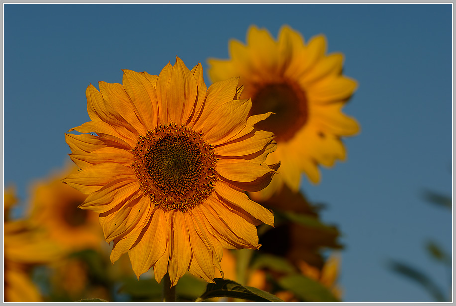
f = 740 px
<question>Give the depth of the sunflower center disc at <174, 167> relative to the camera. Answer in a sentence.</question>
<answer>It's 0.568m away.</answer>
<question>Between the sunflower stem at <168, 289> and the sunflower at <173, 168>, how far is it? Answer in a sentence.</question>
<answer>It's about 0.091m.</answer>
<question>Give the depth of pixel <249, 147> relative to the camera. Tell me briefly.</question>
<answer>0.538m, roughly.</answer>
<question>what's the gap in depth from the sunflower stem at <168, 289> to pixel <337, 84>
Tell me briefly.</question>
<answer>Roughly 0.297m farther from the camera.</answer>
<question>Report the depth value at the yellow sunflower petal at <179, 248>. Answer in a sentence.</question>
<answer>It's about 0.542m away.</answer>
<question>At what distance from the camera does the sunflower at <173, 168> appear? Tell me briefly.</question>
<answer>0.567m from the camera.</answer>
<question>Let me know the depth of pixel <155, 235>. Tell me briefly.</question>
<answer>0.542m, roughly.</answer>
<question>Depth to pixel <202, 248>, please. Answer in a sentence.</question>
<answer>I'd say 0.546m.</answer>
